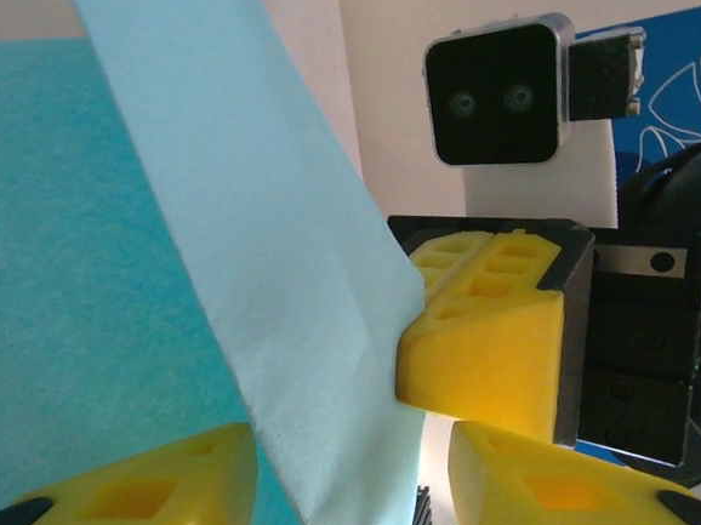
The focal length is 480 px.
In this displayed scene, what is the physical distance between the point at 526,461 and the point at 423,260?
0.069 m

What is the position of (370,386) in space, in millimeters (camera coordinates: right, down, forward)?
(4, 24, 92)

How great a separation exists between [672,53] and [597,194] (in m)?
0.546

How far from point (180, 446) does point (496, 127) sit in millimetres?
133

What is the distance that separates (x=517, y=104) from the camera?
15.1 centimetres

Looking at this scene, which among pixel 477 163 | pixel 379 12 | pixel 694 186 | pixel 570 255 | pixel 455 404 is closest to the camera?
pixel 455 404

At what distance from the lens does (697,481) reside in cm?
21.6

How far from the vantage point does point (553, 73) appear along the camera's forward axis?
142mm

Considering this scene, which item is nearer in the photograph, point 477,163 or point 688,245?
point 688,245

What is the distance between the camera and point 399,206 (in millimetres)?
675

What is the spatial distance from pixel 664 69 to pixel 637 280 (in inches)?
21.95

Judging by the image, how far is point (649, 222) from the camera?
0.201 metres

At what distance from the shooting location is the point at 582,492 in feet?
0.227

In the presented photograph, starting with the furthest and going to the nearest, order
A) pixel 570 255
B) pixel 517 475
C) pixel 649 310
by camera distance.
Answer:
pixel 649 310 → pixel 570 255 → pixel 517 475

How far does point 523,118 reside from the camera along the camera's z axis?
15.2 centimetres

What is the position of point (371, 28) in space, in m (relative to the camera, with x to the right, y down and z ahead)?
(0.028, -0.313, 0.640)

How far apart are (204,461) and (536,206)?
142 millimetres

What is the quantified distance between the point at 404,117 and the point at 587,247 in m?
0.560

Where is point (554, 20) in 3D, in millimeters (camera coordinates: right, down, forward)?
(60, -72, 141)

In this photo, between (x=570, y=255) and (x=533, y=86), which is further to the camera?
(x=533, y=86)

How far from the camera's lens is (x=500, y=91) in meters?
0.151

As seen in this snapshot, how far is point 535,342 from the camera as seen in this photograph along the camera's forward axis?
100mm

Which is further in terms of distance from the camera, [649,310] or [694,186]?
[694,186]
